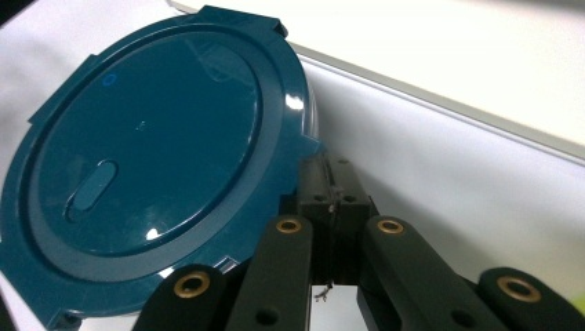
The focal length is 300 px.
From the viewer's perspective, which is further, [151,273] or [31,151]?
[31,151]

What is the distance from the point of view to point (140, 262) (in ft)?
0.310

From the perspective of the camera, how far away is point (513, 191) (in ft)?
0.473

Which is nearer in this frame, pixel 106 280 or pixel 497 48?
pixel 106 280

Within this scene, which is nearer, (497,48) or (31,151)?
(31,151)

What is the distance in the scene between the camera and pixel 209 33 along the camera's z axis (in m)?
0.153

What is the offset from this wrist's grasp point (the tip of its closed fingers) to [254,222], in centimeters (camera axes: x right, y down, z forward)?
(-2.0, 0.9, -2.1)

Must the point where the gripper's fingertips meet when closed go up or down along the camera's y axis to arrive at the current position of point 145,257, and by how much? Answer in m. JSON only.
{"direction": "down", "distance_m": 0.021}

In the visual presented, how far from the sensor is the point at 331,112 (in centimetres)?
19.2

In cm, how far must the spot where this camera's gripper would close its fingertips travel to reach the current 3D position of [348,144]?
7.4

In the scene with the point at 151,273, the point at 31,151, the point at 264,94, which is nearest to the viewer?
the point at 151,273

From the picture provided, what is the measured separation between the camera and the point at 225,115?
0.118 metres

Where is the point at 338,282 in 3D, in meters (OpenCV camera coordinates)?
(0.013, 0.032, 0.082)

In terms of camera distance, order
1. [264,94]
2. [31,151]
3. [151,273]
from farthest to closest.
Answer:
[31,151] → [264,94] → [151,273]

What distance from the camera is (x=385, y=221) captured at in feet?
0.237

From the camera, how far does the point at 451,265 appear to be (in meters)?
0.138

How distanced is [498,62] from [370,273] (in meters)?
0.153

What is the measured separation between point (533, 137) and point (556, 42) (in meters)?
0.057

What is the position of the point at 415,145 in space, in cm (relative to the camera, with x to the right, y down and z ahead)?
(7.0, -1.2, 16.7)

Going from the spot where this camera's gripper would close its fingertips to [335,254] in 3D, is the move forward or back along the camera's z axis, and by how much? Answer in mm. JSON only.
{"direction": "back", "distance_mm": 34}

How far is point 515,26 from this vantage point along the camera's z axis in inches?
6.56

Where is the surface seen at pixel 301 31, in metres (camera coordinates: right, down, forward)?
(0.007, -0.096, 0.211)

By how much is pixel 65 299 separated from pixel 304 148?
0.089 meters

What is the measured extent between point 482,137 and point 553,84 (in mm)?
39

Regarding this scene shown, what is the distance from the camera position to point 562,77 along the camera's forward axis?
14.7 cm

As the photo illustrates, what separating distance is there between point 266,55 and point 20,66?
34.1cm

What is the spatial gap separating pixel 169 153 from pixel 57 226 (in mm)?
49
